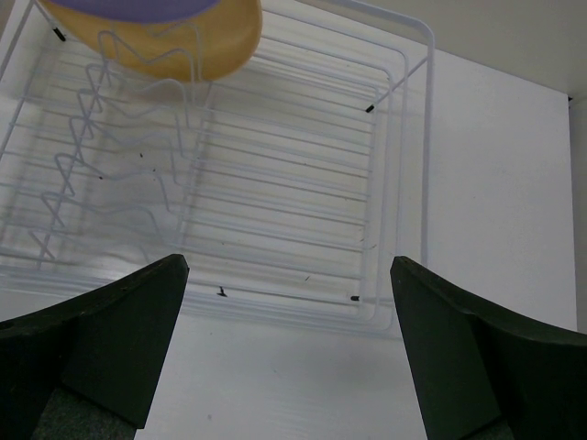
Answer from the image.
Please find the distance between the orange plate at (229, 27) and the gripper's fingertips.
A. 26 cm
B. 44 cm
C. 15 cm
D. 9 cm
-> A. 26 cm
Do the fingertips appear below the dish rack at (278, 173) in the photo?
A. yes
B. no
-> A. yes
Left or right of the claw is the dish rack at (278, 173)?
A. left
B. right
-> A. left
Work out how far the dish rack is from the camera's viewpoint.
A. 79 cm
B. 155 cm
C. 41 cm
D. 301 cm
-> C. 41 cm
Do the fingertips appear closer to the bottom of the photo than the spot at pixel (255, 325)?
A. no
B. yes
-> A. no
